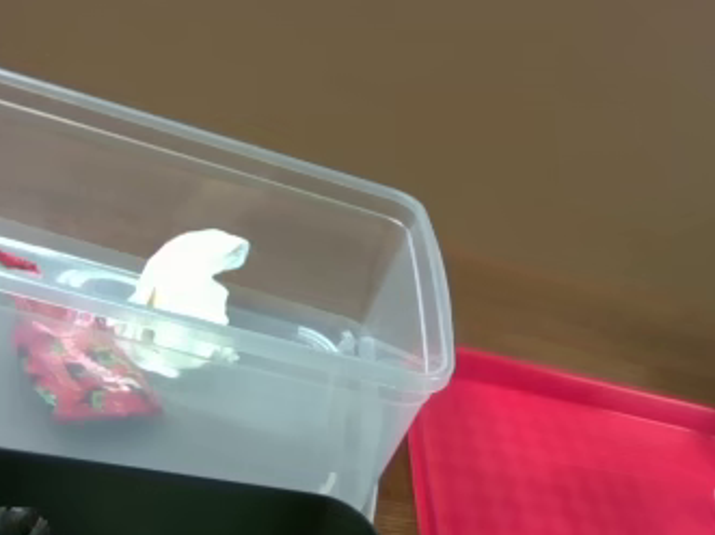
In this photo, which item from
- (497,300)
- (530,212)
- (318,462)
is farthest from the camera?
(530,212)

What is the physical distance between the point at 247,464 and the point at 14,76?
9.86 inches

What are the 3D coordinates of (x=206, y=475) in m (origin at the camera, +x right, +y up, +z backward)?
(-0.060, -0.084, -0.283)

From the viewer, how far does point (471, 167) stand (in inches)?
24.22

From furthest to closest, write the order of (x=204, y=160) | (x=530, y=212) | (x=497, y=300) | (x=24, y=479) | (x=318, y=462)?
(x=530, y=212) > (x=497, y=300) > (x=204, y=160) > (x=318, y=462) > (x=24, y=479)

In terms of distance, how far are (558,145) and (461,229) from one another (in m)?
0.113

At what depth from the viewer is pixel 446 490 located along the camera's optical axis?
355 mm

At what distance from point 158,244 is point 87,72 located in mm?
219

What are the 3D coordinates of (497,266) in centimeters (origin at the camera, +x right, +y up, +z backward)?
(12.9, 0.1, -63.5)

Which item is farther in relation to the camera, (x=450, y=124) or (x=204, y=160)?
(x=450, y=124)

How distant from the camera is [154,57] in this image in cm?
56.5

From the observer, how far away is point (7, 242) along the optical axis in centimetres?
42.0

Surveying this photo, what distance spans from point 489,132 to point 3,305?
1.464 ft

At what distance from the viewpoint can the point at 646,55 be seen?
0.575 m

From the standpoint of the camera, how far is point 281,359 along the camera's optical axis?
249mm

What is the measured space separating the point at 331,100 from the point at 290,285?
0.687 ft

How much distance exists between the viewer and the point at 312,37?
1.841 feet

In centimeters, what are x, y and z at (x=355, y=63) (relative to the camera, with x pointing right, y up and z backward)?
(-0.1, 16.3, -57.2)

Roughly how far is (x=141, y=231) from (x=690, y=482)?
37.2 cm

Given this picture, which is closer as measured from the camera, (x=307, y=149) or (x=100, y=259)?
(x=100, y=259)

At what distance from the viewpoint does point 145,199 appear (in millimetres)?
413

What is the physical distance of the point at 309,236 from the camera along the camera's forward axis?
41.9cm

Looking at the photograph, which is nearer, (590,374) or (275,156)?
(275,156)
